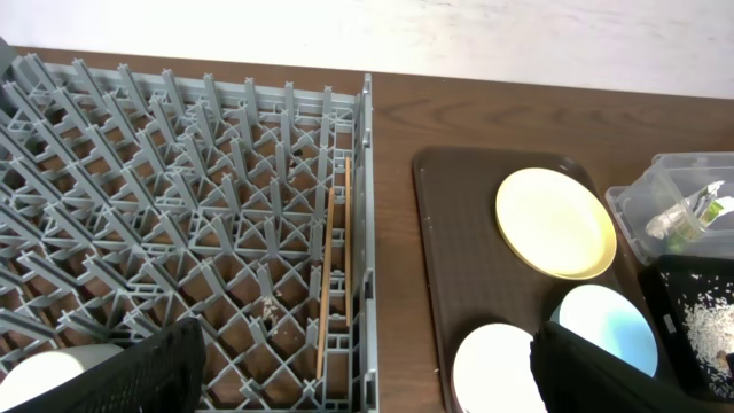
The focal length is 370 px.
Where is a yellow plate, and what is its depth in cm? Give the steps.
Position in the image: (556, 228)
Opposite edges: (508, 177), (601, 271)
Span in pixels = √((601 − 508)² + (271 − 177)²) = 132 px
Actual span ≈ 18.2 cm
Distance from the camera = focal length × actual span / span in pixels = 370 × 18.2 / 132 = 51.0 cm
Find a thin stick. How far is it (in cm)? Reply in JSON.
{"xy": [329, 211], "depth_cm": 49.4}
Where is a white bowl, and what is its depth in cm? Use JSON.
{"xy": [594, 311], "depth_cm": 45.8}
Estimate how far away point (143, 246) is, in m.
0.433
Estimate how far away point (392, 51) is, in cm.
64.9
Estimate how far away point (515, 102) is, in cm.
69.7
